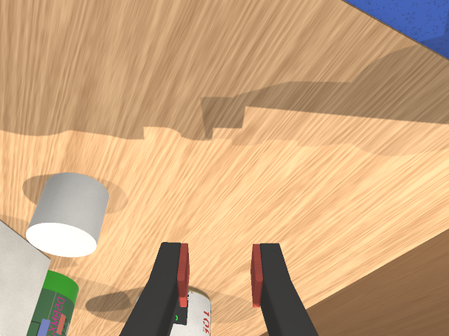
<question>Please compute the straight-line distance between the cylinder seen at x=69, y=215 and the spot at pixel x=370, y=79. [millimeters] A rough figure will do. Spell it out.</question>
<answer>One hundred fifty-seven millimetres.</answer>
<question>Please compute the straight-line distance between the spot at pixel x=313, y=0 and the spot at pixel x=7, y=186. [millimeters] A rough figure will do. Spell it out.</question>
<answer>One hundred ninety-one millimetres.</answer>
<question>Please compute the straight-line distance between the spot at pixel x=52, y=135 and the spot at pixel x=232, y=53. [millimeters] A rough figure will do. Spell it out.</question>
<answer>One hundred millimetres.</answer>
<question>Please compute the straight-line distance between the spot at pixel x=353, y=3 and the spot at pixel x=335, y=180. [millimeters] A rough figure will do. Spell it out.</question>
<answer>One hundred one millimetres.</answer>
